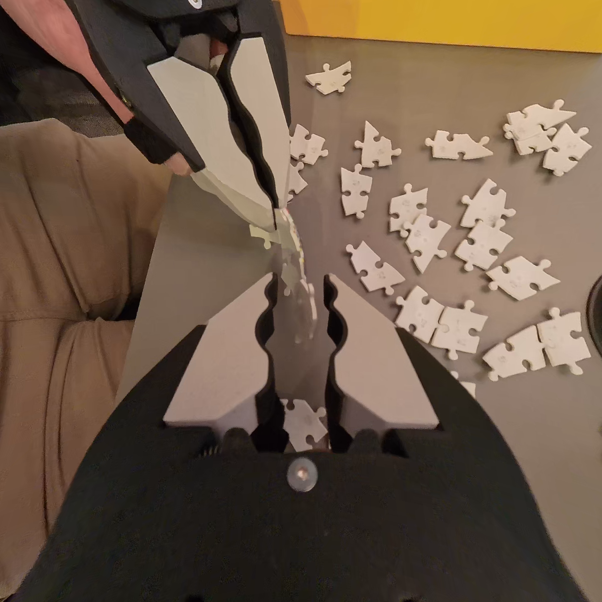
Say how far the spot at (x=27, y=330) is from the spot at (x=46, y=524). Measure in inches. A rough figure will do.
6 inches

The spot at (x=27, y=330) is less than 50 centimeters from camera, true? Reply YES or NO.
YES

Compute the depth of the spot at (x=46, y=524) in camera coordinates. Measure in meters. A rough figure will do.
0.20 meters

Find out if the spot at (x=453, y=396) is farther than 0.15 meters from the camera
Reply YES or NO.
NO

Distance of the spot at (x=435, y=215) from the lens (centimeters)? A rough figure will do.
19 centimeters

